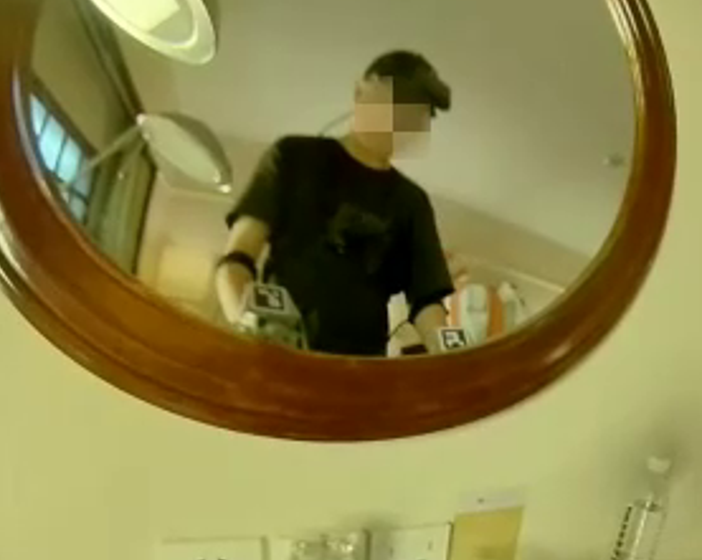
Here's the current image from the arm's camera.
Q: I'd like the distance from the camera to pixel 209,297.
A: approximately 12.7 inches
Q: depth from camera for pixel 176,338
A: approximately 11.6 inches
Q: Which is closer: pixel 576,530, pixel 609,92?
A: pixel 576,530
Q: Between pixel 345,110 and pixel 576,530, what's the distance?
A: approximately 22.7 inches
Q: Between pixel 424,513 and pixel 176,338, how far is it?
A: approximately 11.0 inches
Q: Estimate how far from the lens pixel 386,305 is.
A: approximately 13.7 inches
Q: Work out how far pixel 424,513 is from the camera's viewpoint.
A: approximately 13.5 inches
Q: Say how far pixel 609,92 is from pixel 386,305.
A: approximately 16.5 inches
